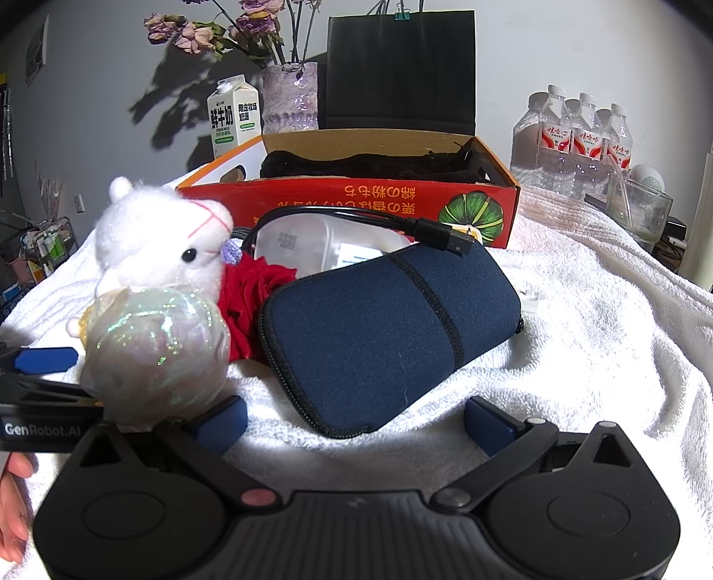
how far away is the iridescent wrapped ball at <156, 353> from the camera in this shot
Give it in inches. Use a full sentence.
Along the camera's viewing axis, the iridescent wrapped ball at <156, 353> is 3.3 inches out.
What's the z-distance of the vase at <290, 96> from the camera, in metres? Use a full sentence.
From where the picture was taken, the vase at <290, 96> is about 0.466 metres away.
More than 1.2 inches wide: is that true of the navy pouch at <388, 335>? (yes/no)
yes
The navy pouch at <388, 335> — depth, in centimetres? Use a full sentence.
Relative to the camera, the navy pouch at <388, 335> sits at a depth of 13.0 centimetres.
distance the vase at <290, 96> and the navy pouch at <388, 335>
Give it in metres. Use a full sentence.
The actual distance between the vase at <290, 96> and the navy pouch at <388, 335> is close to 0.529 metres.
